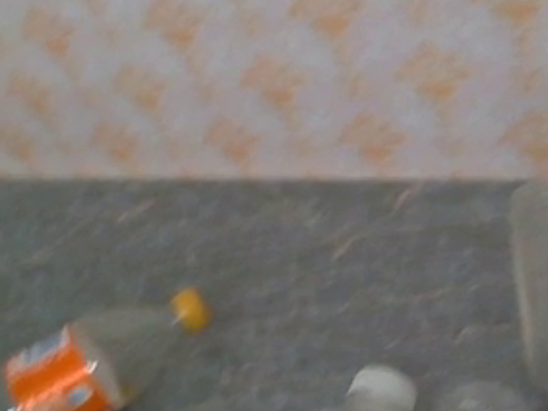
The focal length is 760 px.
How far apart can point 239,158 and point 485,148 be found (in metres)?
0.241

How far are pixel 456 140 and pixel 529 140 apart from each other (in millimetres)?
60

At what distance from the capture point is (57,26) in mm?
706

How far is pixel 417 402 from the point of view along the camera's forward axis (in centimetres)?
47.2

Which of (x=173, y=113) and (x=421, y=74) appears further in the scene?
(x=173, y=113)

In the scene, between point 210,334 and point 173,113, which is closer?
point 210,334

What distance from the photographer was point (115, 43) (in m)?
0.689

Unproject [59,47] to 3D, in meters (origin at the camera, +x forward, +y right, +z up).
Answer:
(0.723, -0.192, 0.143)

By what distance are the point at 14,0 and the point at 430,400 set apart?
504 millimetres

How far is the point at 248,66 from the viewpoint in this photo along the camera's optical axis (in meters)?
0.638

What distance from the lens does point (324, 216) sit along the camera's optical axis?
2.109 ft

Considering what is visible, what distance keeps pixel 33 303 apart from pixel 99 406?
0.199 meters

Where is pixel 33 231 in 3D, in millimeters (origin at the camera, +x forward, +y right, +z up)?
(790, -234, -26)

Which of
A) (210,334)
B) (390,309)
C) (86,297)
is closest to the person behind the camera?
(390,309)

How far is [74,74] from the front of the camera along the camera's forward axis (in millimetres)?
741

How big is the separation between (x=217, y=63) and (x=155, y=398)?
0.277 meters

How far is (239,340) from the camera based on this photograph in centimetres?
57.4

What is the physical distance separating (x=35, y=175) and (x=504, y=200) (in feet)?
1.759

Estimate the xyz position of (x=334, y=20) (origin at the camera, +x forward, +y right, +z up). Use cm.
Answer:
(56.9, 4.6, 13.8)

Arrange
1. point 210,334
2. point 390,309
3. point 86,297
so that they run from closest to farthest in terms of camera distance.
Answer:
point 390,309 < point 210,334 < point 86,297

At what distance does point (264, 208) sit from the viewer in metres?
0.681

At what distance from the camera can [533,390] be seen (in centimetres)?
44.7
